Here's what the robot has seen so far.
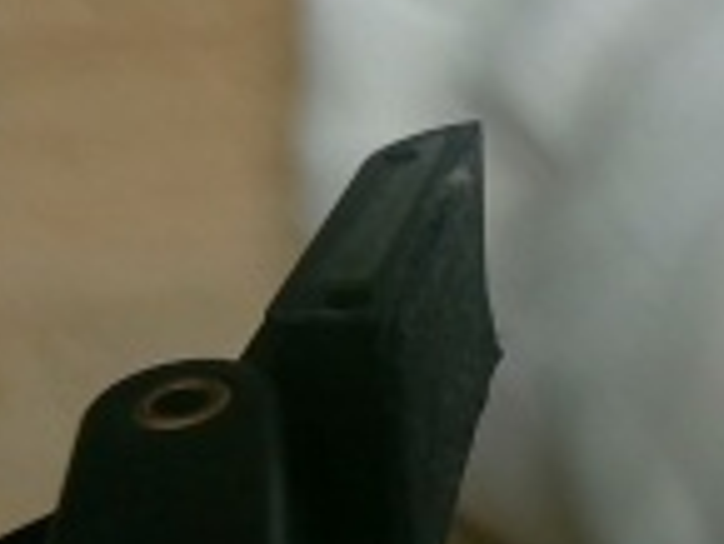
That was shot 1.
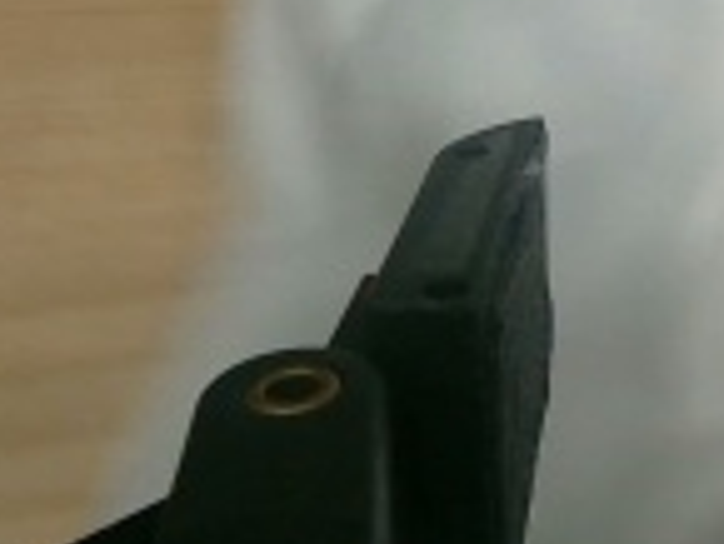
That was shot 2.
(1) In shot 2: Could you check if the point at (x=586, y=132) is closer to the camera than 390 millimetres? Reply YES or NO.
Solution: YES
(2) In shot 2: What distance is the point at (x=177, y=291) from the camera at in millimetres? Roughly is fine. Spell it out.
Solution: one hundred seventy-nine millimetres
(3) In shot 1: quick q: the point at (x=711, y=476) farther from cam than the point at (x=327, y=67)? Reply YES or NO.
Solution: NO
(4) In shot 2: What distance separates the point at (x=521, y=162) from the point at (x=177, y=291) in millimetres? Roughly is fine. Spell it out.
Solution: ninety-two millimetres
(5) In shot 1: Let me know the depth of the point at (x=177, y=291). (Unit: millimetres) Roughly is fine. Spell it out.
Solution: one hundred ninety millimetres
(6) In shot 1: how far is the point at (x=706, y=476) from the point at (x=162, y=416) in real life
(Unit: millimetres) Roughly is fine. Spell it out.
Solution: one hundred seven millimetres
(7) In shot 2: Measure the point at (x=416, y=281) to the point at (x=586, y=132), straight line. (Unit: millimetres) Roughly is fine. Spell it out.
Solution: ninety-nine millimetres
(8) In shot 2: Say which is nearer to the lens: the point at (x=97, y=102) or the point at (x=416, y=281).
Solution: the point at (x=416, y=281)
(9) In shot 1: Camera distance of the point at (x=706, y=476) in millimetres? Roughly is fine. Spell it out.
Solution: one hundred fifty-nine millimetres
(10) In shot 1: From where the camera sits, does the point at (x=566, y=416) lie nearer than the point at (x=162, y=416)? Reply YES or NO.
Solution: NO
